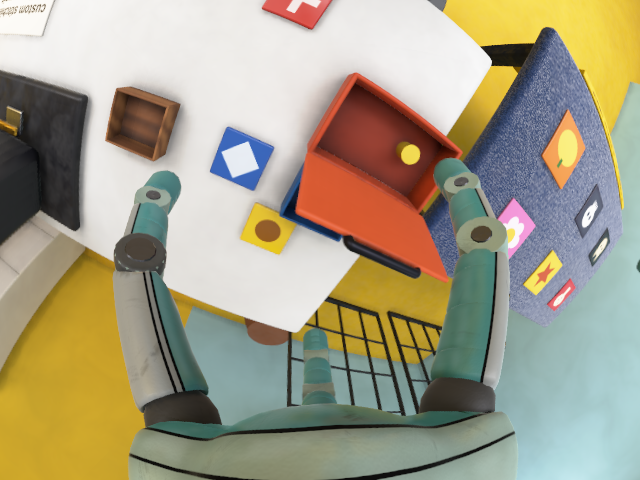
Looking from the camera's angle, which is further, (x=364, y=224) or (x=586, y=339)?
(x=586, y=339)

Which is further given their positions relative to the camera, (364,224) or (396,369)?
(396,369)

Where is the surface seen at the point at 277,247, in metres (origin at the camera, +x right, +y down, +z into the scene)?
(-0.085, 0.015, 0.501)

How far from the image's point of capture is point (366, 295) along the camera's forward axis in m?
1.669

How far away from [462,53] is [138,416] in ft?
6.057

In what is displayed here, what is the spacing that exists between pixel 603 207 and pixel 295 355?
2.054m

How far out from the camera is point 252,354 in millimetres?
1610

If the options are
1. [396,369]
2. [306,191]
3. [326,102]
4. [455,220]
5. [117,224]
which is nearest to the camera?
[455,220]

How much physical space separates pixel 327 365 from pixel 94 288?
1.916m

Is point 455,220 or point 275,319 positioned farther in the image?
point 275,319

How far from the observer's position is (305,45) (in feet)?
1.009

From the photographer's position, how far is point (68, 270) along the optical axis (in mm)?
1156

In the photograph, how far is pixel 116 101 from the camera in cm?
28.2

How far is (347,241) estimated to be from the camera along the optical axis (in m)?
0.250

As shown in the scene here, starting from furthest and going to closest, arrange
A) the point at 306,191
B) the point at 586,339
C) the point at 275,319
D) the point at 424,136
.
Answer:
the point at 586,339
the point at 275,319
the point at 424,136
the point at 306,191

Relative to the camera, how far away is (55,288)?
100.2 centimetres

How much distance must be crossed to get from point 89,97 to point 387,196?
60.3cm

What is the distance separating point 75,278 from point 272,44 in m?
1.939

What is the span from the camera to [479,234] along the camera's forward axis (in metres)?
0.068

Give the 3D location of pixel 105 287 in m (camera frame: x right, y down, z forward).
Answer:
(-1.498, 0.332, 1.294)

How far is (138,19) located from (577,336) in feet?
8.214

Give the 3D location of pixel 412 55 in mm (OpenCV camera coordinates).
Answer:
(152, -303, 318)

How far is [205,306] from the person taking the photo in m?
1.655
